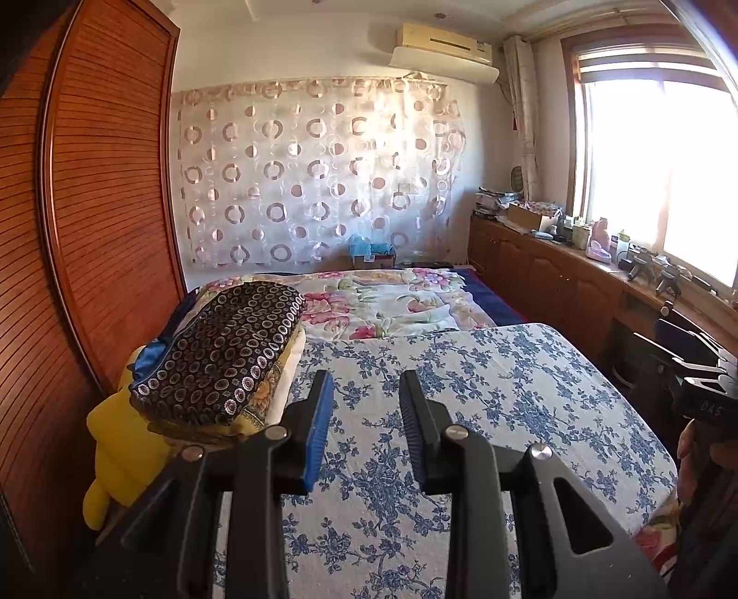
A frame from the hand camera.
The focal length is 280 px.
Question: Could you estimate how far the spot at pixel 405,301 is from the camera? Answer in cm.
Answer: From the lens, the spot at pixel 405,301 is about 123 cm away.

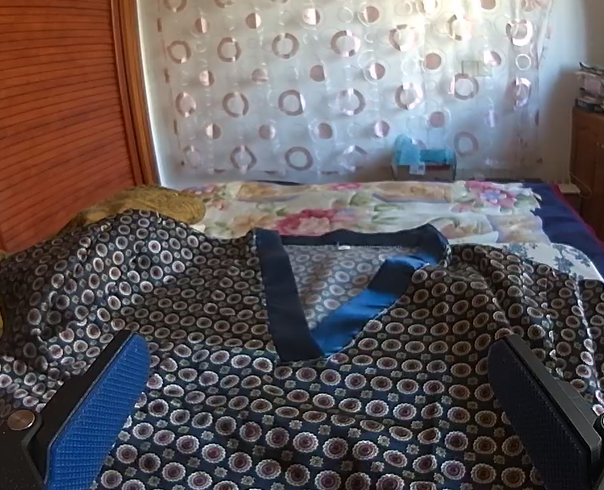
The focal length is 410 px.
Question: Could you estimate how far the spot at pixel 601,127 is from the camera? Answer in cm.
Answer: From the lens, the spot at pixel 601,127 is about 147 cm away.

